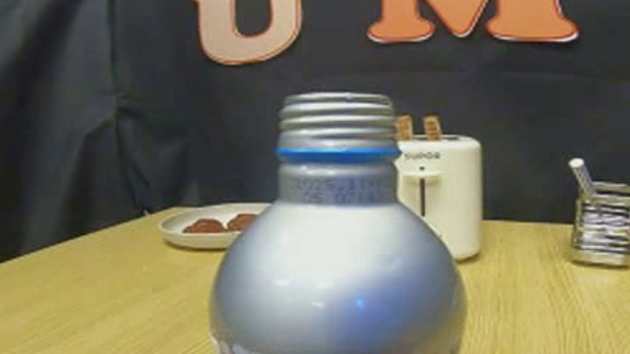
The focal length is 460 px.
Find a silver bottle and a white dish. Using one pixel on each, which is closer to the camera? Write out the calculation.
Silver bottle: at (340, 283), depth ≈ 10.1 cm
White dish: at (201, 240), depth ≈ 64.2 cm
Comparison: 10.1 < 64.2
Answer: silver bottle
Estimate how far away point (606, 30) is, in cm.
57.4
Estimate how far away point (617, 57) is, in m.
0.582
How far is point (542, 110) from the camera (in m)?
0.674
